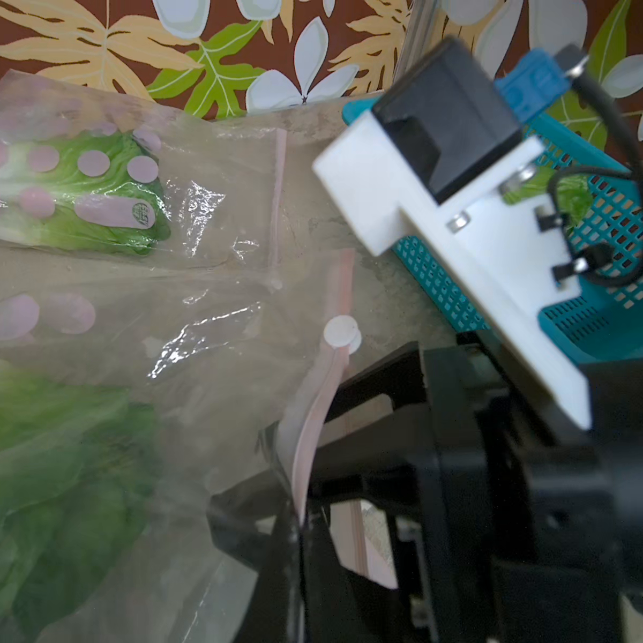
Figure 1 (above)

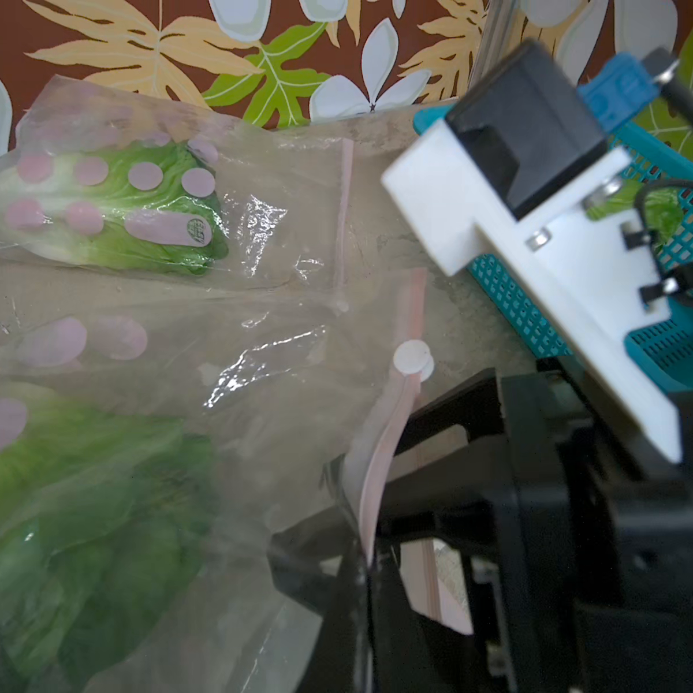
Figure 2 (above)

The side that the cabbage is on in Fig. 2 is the left.
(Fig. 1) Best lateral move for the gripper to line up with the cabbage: left.
